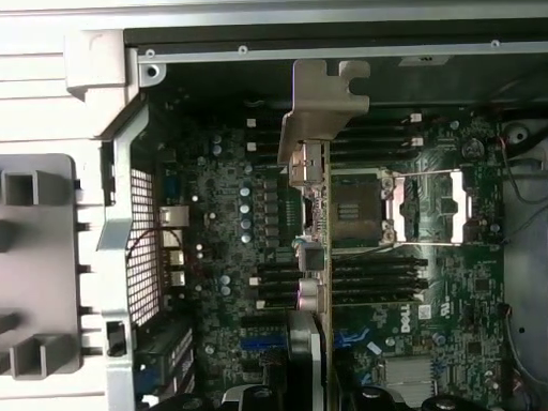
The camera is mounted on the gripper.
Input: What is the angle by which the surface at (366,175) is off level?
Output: 3 degrees
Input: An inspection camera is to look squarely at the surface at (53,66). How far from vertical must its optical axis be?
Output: 0 degrees
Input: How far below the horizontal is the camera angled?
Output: 88 degrees
